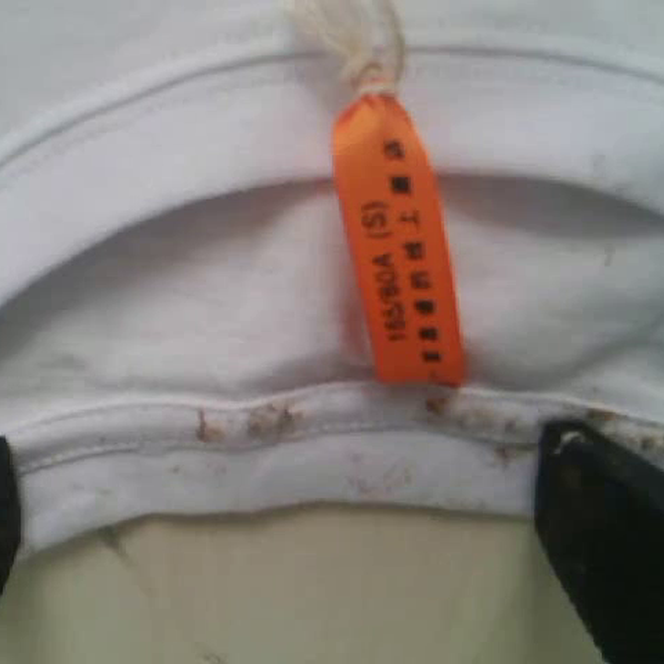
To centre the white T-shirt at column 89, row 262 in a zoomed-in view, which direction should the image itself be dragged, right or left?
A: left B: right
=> B
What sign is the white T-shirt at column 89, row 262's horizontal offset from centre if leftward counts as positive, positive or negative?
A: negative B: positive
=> B
